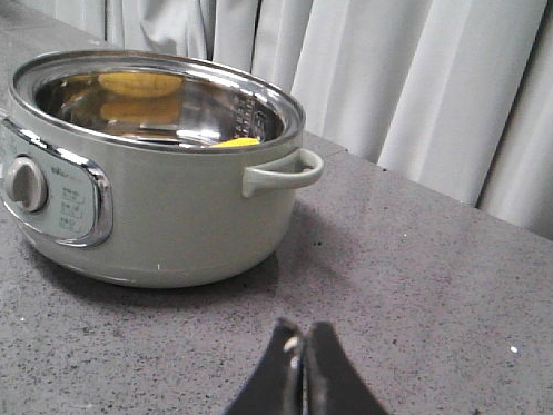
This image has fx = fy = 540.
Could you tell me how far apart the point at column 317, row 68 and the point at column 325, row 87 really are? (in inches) They're about 1.2in apart.
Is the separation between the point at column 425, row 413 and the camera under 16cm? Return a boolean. False
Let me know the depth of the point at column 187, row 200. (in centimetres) It's roughly 38.9cm from the lens.
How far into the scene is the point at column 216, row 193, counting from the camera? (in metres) I'd estimate 0.394m.
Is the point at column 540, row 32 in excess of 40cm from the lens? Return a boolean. True
